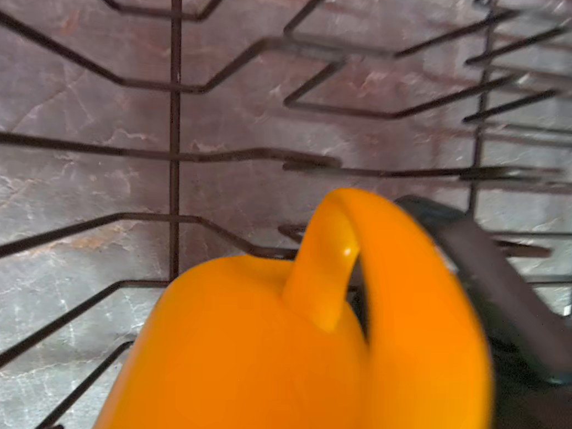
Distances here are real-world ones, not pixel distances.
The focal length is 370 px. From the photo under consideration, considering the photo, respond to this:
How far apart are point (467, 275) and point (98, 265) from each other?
0.493ft

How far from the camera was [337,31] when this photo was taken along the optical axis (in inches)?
7.55

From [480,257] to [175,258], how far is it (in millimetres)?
127

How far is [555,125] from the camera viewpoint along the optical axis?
24.0 centimetres

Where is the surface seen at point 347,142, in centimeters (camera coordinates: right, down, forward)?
(3.0, -3.4, 19.9)

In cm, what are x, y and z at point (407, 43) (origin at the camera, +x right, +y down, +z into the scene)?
(6.1, -8.2, 20.4)

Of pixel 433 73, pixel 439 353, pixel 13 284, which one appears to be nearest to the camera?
pixel 439 353

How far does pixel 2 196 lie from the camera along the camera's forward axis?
15.1cm

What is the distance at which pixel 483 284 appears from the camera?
11.2 centimetres

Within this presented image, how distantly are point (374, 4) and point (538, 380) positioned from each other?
0.555 ft

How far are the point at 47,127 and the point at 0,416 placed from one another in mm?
126

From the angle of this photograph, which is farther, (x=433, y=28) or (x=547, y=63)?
(x=547, y=63)

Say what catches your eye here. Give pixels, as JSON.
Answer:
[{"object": "yellow mug", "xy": [241, 391]}]

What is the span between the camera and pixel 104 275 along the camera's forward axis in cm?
16.7

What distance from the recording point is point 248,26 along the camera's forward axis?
178 millimetres

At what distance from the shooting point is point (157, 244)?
0.17 meters

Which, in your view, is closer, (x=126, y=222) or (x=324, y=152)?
(x=126, y=222)

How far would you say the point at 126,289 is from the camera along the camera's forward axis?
0.559ft
